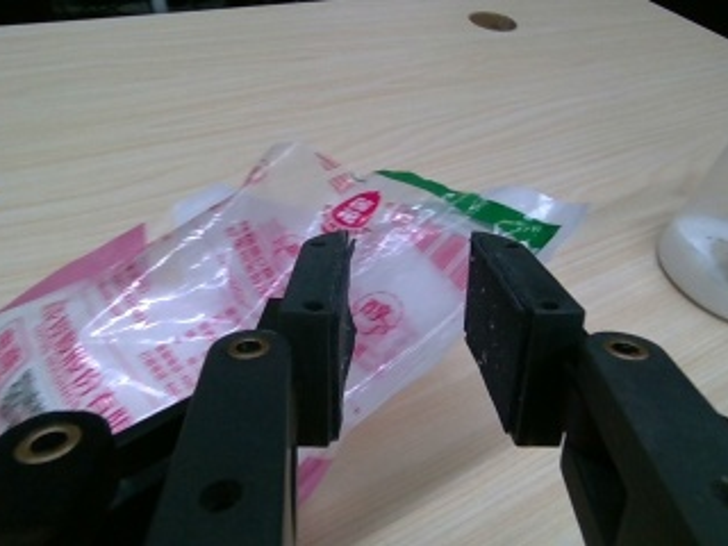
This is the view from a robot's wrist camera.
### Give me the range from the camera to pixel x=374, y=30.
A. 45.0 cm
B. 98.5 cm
A. 45.0 cm

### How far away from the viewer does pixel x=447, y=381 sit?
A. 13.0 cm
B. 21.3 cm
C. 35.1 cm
B. 21.3 cm

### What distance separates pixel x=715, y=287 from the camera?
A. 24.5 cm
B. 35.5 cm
A. 24.5 cm

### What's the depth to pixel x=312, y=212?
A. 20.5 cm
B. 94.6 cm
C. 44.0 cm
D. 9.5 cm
A. 20.5 cm

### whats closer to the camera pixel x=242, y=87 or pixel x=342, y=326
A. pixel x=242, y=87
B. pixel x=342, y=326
B. pixel x=342, y=326

